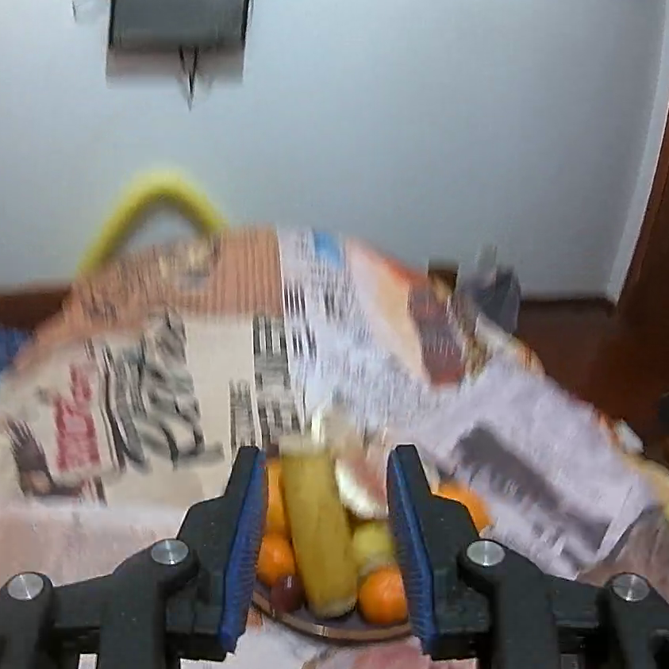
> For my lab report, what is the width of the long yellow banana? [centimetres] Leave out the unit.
3.7
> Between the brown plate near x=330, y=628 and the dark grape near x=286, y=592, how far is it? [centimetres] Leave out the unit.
3.5
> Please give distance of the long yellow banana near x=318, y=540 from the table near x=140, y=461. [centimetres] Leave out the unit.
18.4
